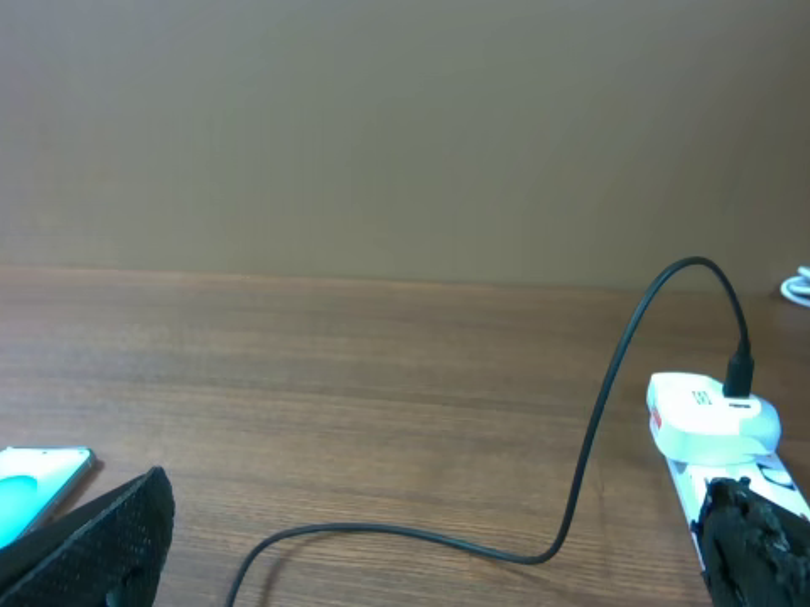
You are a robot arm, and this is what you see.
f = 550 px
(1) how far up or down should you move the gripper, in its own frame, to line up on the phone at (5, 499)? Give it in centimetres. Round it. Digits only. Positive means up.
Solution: -17
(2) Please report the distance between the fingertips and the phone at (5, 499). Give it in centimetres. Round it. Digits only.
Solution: 36
